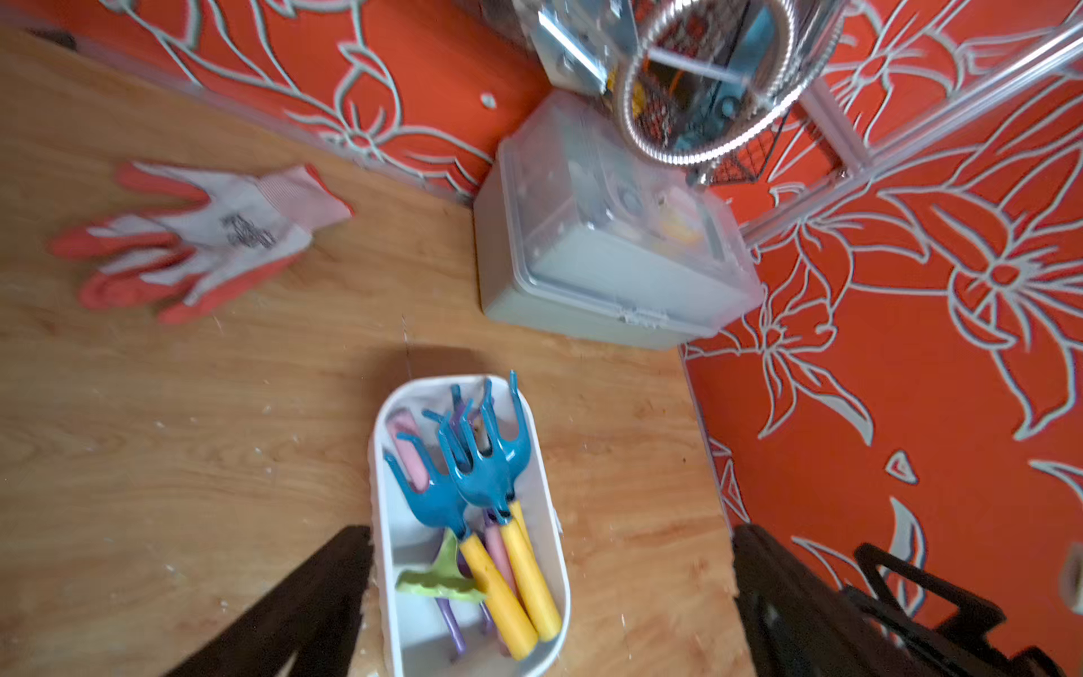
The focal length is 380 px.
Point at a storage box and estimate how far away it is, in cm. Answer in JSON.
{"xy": [615, 257], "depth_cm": 43.8}
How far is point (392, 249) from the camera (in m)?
0.465
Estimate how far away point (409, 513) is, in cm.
36.0
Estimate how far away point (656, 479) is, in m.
0.599
